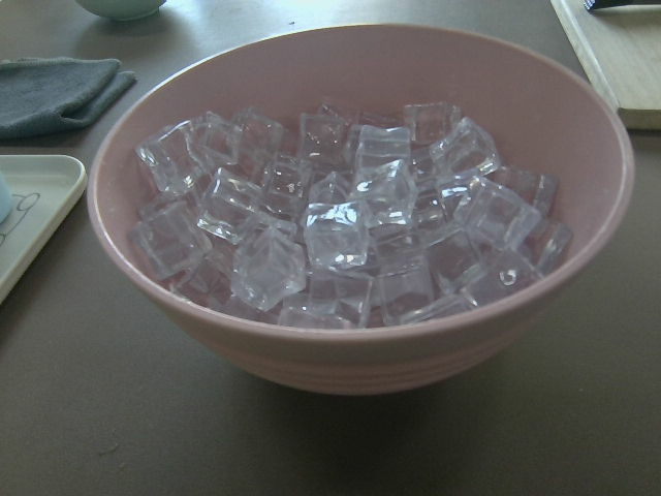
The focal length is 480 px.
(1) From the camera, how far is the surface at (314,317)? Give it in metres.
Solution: The surface at (314,317) sits about 0.18 m away.
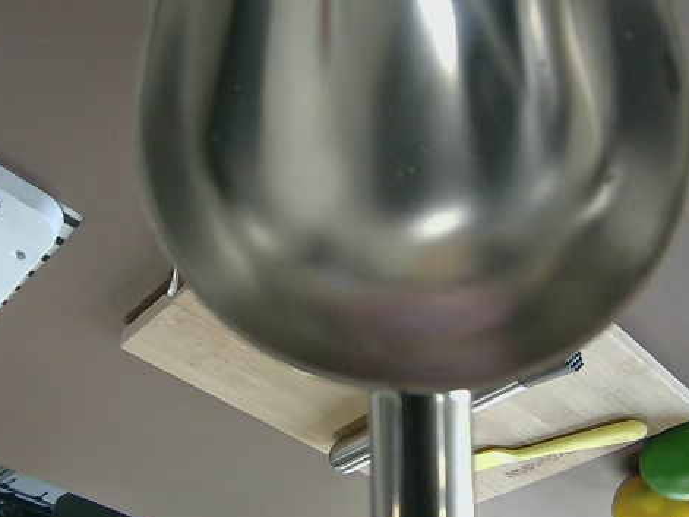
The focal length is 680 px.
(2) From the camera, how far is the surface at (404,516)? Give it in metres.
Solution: The surface at (404,516) sits about 0.10 m away.
